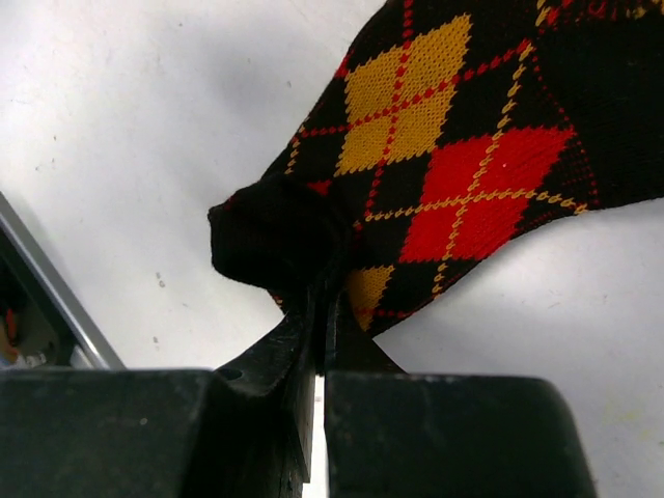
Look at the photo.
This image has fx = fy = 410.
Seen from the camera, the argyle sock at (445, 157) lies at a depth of 4.7 in.
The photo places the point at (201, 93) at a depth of 6.9 in.
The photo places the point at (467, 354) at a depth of 5.4 in.
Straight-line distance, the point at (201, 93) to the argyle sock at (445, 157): 4.5 in.
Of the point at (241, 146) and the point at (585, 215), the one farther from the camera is the point at (241, 146).
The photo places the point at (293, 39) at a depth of 5.8 in.
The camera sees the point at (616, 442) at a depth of 4.7 in.
